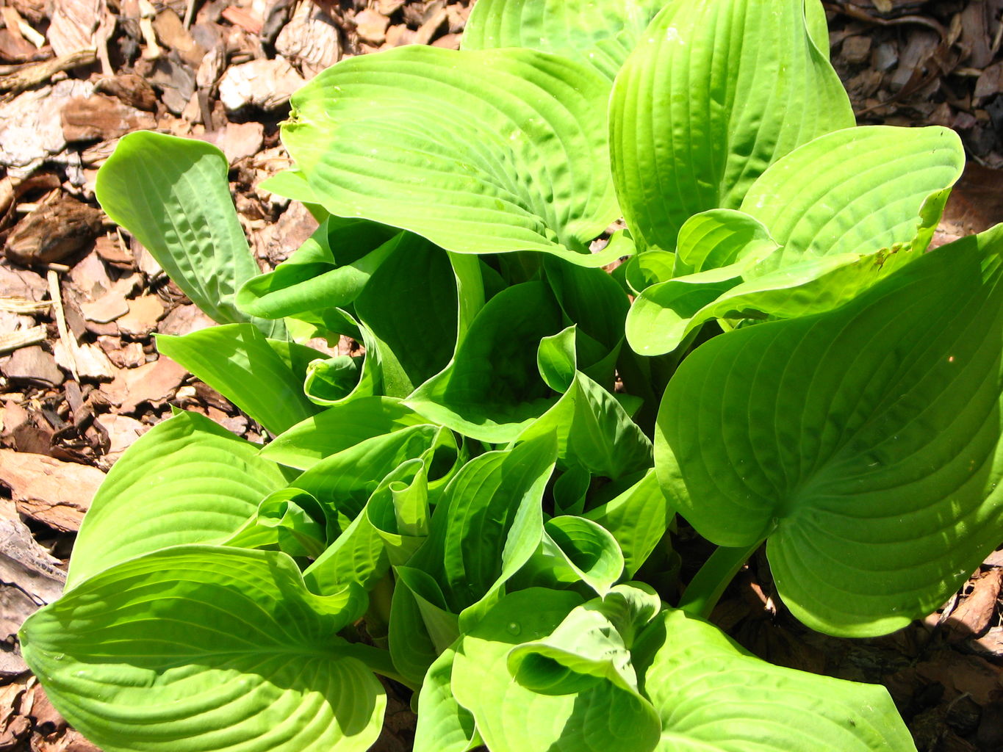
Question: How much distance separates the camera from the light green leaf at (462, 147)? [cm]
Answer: 56cm

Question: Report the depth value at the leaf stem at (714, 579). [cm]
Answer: 57cm

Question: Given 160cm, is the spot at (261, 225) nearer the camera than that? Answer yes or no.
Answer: yes

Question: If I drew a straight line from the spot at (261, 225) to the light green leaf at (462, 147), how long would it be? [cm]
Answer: 29cm

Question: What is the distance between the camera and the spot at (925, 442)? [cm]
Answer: 51cm

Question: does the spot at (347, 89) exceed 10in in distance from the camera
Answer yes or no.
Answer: yes

